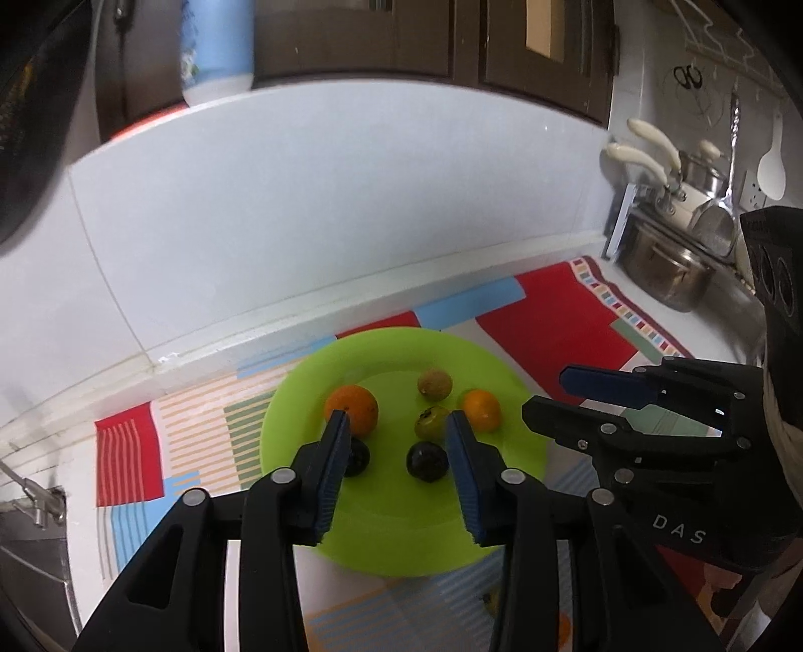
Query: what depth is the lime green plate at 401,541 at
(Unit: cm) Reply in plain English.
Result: Relative to the camera, the lime green plate at 401,541 sits at a depth of 16.8 cm.
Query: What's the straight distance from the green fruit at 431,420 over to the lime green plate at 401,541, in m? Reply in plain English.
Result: The vector from the green fruit at 431,420 to the lime green plate at 401,541 has a length of 0.090 m.
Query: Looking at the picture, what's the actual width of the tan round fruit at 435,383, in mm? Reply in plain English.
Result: Side to side, the width of the tan round fruit at 435,383 is about 28 mm.
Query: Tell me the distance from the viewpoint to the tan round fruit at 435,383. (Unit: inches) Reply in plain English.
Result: The z-distance from the camera to the tan round fruit at 435,383 is 9.7 in.
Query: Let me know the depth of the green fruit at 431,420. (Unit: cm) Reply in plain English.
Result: The green fruit at 431,420 has a depth from the camera of 21.8 cm.
